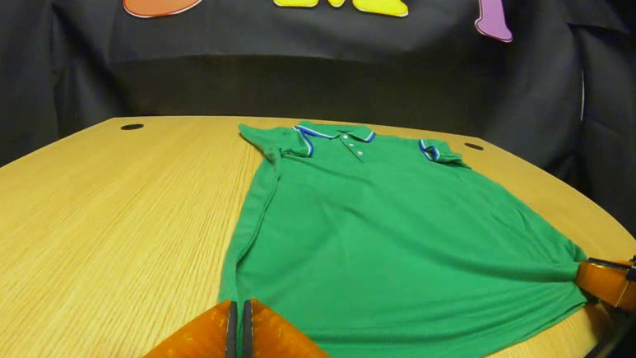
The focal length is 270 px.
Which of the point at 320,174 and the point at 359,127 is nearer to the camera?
the point at 320,174

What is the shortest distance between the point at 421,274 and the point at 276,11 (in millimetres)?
698

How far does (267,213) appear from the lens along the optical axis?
248mm

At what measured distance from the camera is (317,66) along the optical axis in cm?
61.1

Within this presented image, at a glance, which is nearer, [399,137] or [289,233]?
[289,233]

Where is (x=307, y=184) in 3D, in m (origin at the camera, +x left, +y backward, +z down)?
(0.012, -0.313, 0.008)

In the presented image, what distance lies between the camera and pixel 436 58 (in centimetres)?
63.6

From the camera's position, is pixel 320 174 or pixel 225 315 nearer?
pixel 225 315

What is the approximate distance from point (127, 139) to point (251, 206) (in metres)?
0.344

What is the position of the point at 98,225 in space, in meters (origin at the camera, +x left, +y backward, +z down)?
(0.199, -0.177, 0.048)

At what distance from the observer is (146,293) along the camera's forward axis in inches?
5.27

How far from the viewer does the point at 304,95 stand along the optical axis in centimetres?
64.3

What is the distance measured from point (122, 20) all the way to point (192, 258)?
2.609 ft

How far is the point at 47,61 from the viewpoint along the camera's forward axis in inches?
15.12

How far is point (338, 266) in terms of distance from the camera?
0.198 metres

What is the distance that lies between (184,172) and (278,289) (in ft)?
0.722

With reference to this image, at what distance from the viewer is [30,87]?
35.5 cm
